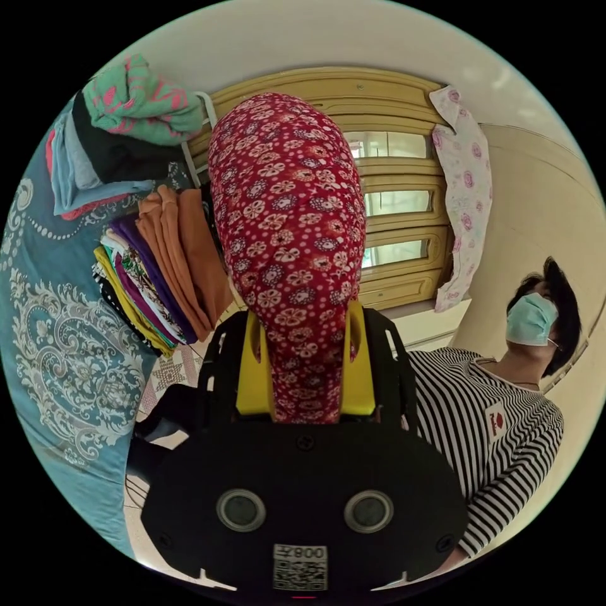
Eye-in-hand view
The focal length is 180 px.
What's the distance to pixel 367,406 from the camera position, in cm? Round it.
Roughly 6 cm.
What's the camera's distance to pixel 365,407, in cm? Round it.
Roughly 6 cm.
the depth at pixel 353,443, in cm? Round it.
Roughly 5 cm.
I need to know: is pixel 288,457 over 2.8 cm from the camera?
Yep.
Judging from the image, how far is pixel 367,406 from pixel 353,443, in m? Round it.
Roughly 0.02 m.
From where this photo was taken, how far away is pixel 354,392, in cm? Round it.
Roughly 7 cm.
